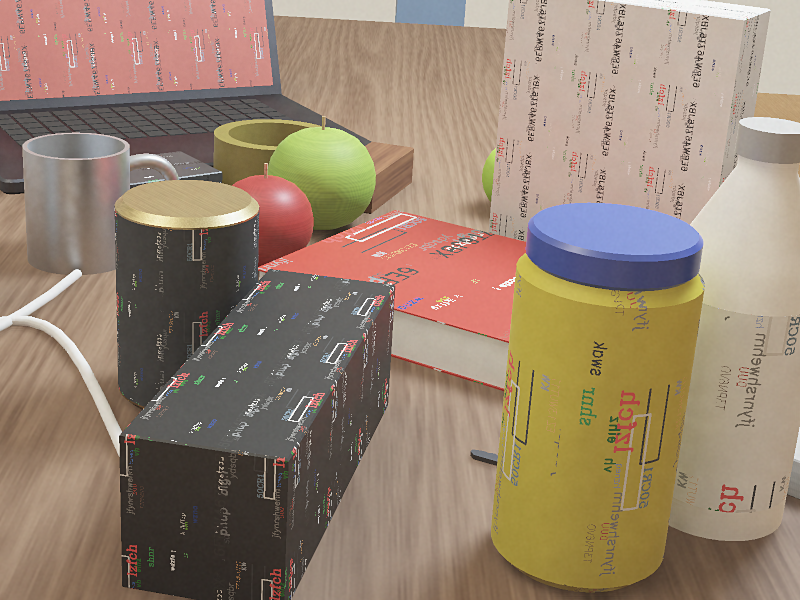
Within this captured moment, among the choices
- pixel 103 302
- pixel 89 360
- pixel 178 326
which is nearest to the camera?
pixel 178 326

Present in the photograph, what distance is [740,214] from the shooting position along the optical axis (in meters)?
0.567

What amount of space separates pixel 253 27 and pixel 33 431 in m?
0.760

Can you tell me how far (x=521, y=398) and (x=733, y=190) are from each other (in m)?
0.133

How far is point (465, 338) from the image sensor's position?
2.461ft

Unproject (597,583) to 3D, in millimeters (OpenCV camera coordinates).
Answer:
(83, 119, 553)

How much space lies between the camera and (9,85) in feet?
4.029

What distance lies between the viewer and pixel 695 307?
1.722 ft

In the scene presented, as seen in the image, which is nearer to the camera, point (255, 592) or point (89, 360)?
point (255, 592)

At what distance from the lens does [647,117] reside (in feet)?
2.824

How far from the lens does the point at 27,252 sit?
0.893 meters

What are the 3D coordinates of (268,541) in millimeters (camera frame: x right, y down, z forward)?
(-52, 96, 521)

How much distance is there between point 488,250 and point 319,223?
0.151 m

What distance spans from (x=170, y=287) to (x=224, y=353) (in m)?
0.080

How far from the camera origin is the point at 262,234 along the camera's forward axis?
0.874 m

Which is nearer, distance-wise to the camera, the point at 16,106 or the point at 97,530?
the point at 97,530

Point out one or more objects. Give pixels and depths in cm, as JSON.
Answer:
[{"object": "bottle", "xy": [745, 345], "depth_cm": 57.2}, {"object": "box", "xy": [621, 104], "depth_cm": 86.7}]

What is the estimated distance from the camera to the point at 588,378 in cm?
52.0
